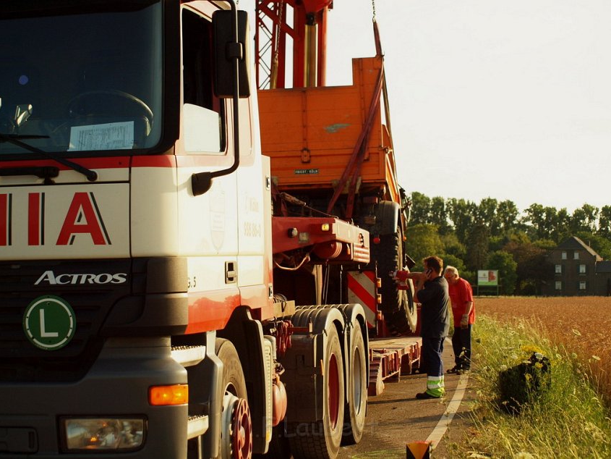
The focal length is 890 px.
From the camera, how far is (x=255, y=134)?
5.89 meters

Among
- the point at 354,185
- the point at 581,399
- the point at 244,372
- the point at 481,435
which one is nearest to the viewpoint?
the point at 244,372

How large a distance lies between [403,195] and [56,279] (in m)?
11.4

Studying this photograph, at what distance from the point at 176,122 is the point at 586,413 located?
204 inches

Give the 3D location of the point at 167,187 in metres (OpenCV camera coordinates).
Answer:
(-0.68, -0.21, 4.40)

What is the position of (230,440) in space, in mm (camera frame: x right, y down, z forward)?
(-413, 1156, 4906)

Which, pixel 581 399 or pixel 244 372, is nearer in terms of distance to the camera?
pixel 244 372

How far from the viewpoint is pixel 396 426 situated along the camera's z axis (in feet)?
29.7

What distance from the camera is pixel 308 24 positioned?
12.2m

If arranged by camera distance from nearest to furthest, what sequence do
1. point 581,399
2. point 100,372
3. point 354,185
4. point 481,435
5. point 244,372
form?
point 100,372 → point 244,372 → point 481,435 → point 581,399 → point 354,185

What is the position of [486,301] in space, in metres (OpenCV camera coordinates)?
(13.08, 5.20, 64.68)

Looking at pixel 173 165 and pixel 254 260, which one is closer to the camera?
pixel 173 165

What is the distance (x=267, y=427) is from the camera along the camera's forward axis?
5.74m

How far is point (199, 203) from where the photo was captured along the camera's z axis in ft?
15.4

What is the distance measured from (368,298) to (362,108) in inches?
96.0

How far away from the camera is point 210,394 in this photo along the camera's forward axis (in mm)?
4633

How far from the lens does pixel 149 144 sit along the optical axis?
4465 millimetres

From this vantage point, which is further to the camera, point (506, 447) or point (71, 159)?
point (506, 447)

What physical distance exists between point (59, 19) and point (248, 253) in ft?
5.86

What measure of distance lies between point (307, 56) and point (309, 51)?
0.26ft

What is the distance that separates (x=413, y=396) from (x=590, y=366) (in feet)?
7.91

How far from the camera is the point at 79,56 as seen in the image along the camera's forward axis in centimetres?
471

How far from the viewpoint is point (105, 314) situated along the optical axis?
4.24 m
